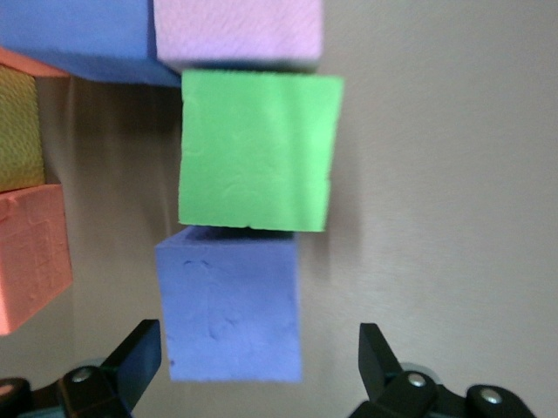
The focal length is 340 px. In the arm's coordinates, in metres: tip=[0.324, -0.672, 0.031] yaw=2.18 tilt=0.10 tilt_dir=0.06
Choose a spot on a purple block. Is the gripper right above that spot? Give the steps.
Purple block: at (227, 279)
Spot straight below the gripper: (260, 340)
Offset right in the image ≈ -0.008 m
Offset up in the image ≈ 0.043 m
Image right, in the arm's axes = (cos(yaw), sin(yaw)) = (cos(2.18), sin(2.18)) = (-0.572, 0.820)
Image up, in the arm's axes = (-sin(yaw), cos(yaw)) = (-0.820, -0.572)
Move = offset right × image right + offset up × image up = -0.008 × (-0.572, 0.820) + 0.043 × (-0.820, -0.572) = (-0.031, -0.031) m
Goal = tip + move = (0.324, -0.672) + (-0.031, -0.031) = (0.293, -0.703) m
Length of the move = √((-0.031)² + (-0.031)²) = 0.044 m
Lined up (within 0.02 m)? 0.044 ≥ 0.02, so no
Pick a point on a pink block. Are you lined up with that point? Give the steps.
Pink block: at (36, 269)
Spot straight below the gripper: (260, 340)
Offset right in the image ≈ -0.114 m
Offset up in the image ≈ 0.034 m
Image right, in the arm's axes = (cos(yaw), sin(yaw)) = (cos(2.18), sin(2.18)) = (-0.572, 0.820)
Image up, in the arm's axes = (-sin(yaw), cos(yaw)) = (-0.820, -0.572)
Move = offset right × image right + offset up × image up = -0.114 × (-0.572, 0.820) + 0.034 × (-0.820, -0.572) = (0.037, -0.113) m
Goal = tip + move = (0.324, -0.672) + (0.037, -0.113) = (0.361, -0.785) m
Length of the move = √(0.037² + (-0.113)²) = 0.119 m
Lined up (within 0.02 m)? 0.119 ≥ 0.02, so no
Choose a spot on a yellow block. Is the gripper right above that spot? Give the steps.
Yellow block: at (22, 169)
Spot straight below the gripper: (260, 340)
Offset right in the image ≈ -0.123 m
Offset up in the image ≈ 0.084 m
Image right, in the arm's axes = (cos(yaw), sin(yaw)) = (cos(2.18), sin(2.18)) = (-0.572, 0.820)
Image up, in the arm's axes = (-sin(yaw), cos(yaw)) = (-0.820, -0.572)
Move = offset right × image right + offset up × image up = -0.123 × (-0.572, 0.820) + 0.084 × (-0.820, -0.572) = (0.001, -0.149) m
Goal = tip + move = (0.324, -0.672) + (0.001, -0.149) = (0.325, -0.821) m
Length of the move = √(0.001² + (-0.149)²) = 0.149 m
Lined up (within 0.02 m)? 0.149 ≥ 0.02, so no
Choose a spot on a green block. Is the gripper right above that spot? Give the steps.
Green block: at (258, 130)
Spot straight below the gripper: (260, 340)
Offset right in the image ≈ 0.006 m
Offset up in the image ≈ 0.097 m
Image right, in the arm's axes = (cos(yaw), sin(yaw)) = (cos(2.18), sin(2.18)) = (-0.572, 0.820)
Image up, in the arm's axes = (-sin(yaw), cos(yaw)) = (-0.820, -0.572)
Move = offset right × image right + offset up × image up = 0.006 × (-0.572, 0.820) + 0.097 × (-0.820, -0.572) = (-0.083, -0.051) m
Goal = tip + move = (0.324, -0.672) + (-0.083, -0.051) = (0.241, -0.723) m
Length of the move = √((-0.083)² + (-0.051)²) = 0.097 m
Lined up (within 0.02 m)? 0.097 ≥ 0.02, so no
